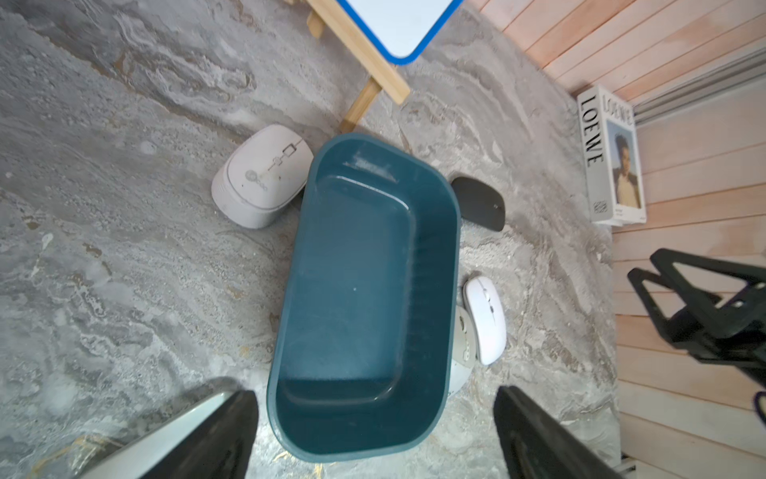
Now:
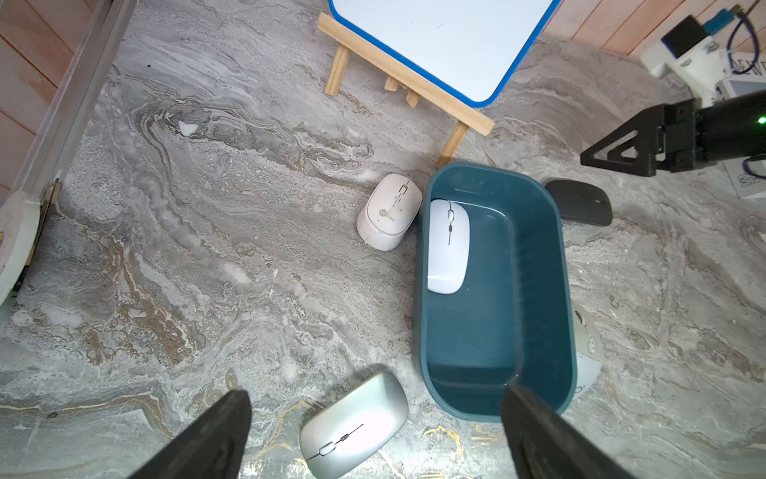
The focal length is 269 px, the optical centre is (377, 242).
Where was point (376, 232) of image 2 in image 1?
[237, 202]
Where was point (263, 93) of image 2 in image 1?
out of view
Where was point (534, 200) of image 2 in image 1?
[439, 198]
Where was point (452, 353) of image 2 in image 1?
[324, 360]
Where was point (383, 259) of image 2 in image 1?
[249, 238]
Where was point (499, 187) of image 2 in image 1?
[406, 172]
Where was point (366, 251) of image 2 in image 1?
[224, 224]
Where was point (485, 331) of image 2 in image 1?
[367, 333]
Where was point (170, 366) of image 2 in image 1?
out of view
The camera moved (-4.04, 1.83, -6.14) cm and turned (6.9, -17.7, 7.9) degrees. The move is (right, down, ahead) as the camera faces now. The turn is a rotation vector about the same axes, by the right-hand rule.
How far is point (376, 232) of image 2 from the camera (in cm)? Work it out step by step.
Match in image 1: (237, 202)
Lens distortion: small
Without the rotation = (237, 202) rotated by (-6.9, 17.7, -7.9) degrees = (329, 249)
Shift in x = 329 - 376 = -47 px
Pixels from centre = 329 - 377 = -48 px
Depth = (focal length · move right - pixels from centre · move ahead) / shift = (269 · (-4.04) - (-48) · (-6.14)) / (-47) = (-1086.76 - 294.72) / (-47) = -1381.48 / (-47) = 29.4 cm
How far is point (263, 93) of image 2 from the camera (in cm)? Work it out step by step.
Match in image 1: out of view, so can't triangulate
Depth by eye ≈ 34.7 cm
